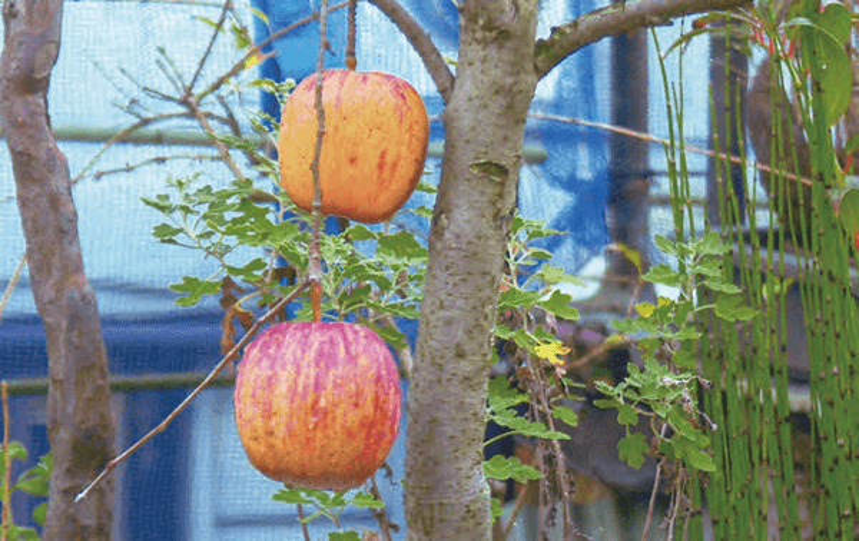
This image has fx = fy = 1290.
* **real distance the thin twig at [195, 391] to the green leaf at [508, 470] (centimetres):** 37.5
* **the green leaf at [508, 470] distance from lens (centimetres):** 91.6
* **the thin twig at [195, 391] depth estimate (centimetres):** 58.9
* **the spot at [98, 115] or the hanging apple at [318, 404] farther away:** spot at [98, 115]
